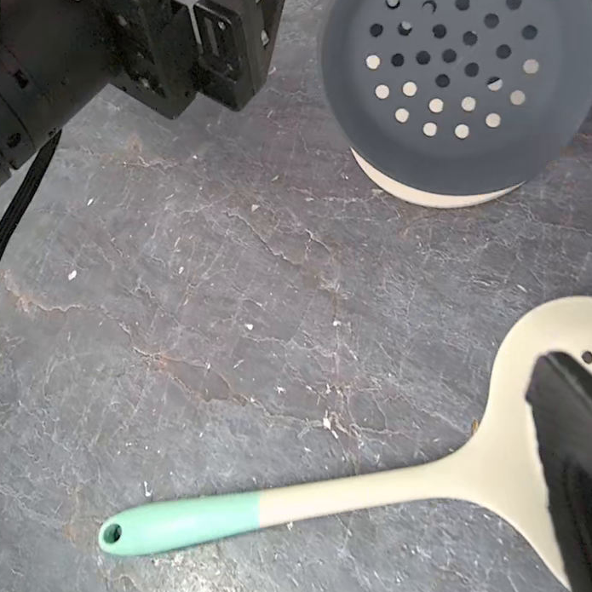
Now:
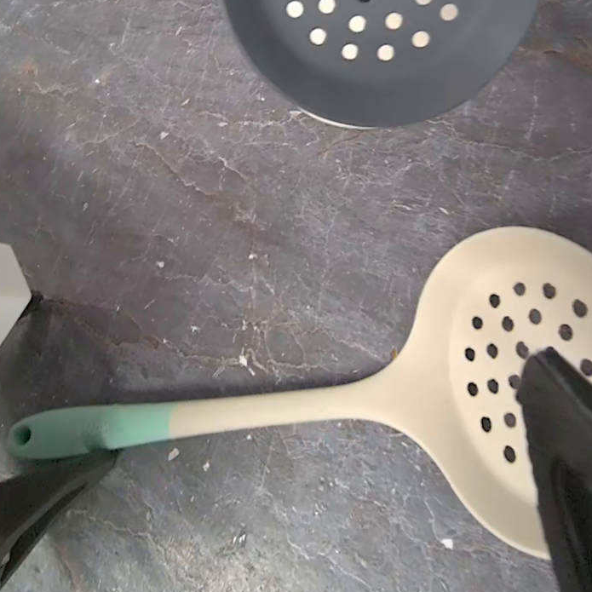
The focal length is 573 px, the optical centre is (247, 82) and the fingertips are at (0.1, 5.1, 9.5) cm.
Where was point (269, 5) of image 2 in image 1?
[360, 88]
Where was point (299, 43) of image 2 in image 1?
[385, 121]
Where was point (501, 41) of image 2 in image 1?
[565, 121]
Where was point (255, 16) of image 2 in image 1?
[348, 96]
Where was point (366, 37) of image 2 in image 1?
[444, 117]
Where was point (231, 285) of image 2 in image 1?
[315, 350]
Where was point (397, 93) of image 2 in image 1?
[473, 166]
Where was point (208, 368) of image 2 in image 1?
[293, 428]
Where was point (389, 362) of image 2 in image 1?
[471, 434]
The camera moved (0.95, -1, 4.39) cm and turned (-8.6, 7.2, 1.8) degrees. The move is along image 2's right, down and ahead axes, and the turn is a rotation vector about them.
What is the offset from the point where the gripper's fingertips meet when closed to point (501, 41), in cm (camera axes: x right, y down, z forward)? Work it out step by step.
Match in image 1: (565, 121)
Lens distortion: small
Without the rotation = (565, 121) rotated by (8.6, -7.2, -1.8) degrees = (477, 27)
Parallax in x = 477 - 501 = -24 px
Pixels from centre = 477 - 247 = 230 px
Depth = (focal length × move right - pixels from centre × move ahead) / parallax = (573 × 0.95 - 230 × 4.39) / (-24) = (544.35 - 1009.7) / (-24) = -465.35 / (-24) = 19.4 cm
Right of the camera = (x - centre x) × depth / focal length = (501 - 247) × 19.4 / 573 = 8.6 cm
Down from the camera = (y - centre y) × depth / focal length = (41 - 82) × 19.4 / 573 = -1.4 cm
From the fingertips = (right, down, depth) - fingertips = (8.6, -1.4, 19.4) - (0.1, 5.1, 9.5) = (8.5, -6.5, 9.9) cm
Between the fingers? no
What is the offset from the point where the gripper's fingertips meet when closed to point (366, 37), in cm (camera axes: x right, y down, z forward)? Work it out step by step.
Match in image 1: (444, 117)
Lens distortion: small, but non-square pixels can throw off triangulation
Depth by eye ≈ 20.2 cm
Right of the camera = (x - centre x) × depth / focal length = (366 - 247) × 20.2 / 573 = 4.2 cm
Down from the camera = (y - centre y) × depth / focal length = (37 - 82) × 20.2 / 573 = -1.6 cm
From the fingertips = (right, down, depth) - fingertips = (4.2, -1.6, 20.2) - (0.1, 5.1, 9.5) = (4.1, -6.7, 10.7) cm
Between the fingers? no
